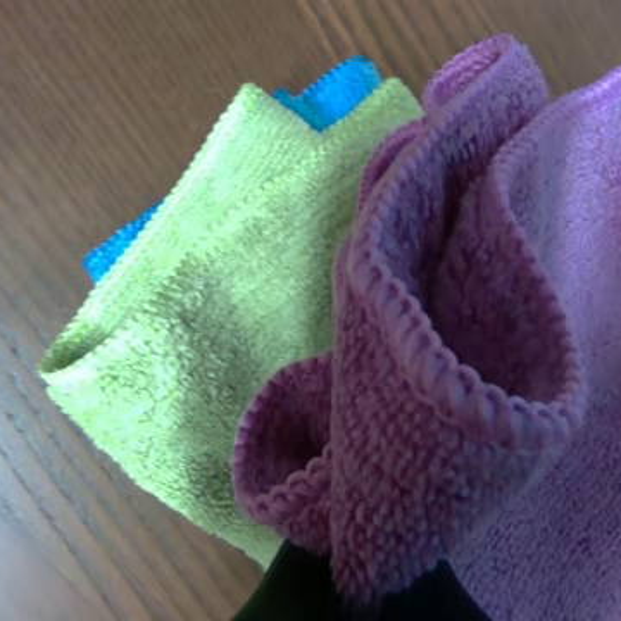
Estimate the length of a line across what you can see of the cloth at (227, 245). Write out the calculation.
Actual size: about 10.6 cm
Edge pixels: (148, 489), (274, 102)
Size in pixels = sqrt((274 - 148)^2 + (489 - 102)^2) = 407 px
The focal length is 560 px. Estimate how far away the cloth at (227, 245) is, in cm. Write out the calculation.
Distance from the camera = focal length * actual size / size in pixels = 560 * 10.6 / 407 = 14.6 cm
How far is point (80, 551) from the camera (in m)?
0.178
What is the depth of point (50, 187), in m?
0.179
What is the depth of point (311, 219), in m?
0.149
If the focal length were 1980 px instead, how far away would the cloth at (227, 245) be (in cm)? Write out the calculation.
Distance from the camera = focal length * actual size / size in pixels = 1980 * 10.6 / 407 = 51.6 cm
